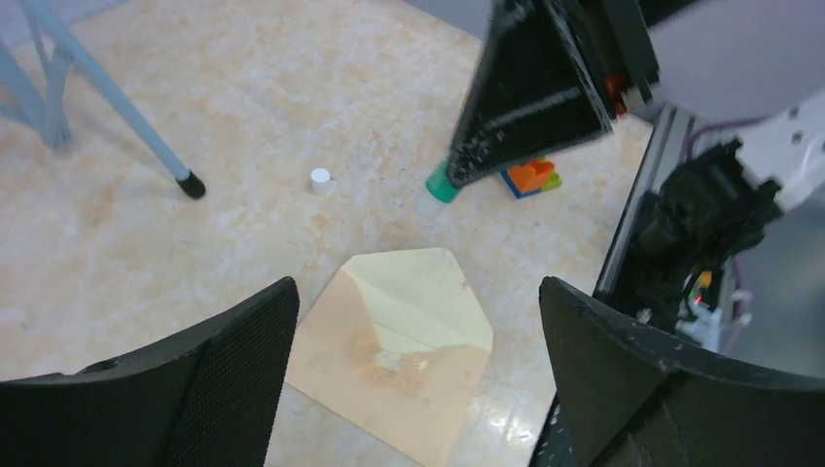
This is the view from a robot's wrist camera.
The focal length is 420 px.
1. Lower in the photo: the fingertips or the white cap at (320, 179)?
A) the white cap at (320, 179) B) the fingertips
B
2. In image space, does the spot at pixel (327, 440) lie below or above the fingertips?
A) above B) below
B
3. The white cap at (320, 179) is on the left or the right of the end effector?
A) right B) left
B
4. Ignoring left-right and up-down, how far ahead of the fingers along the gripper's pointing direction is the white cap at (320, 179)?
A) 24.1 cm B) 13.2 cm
A
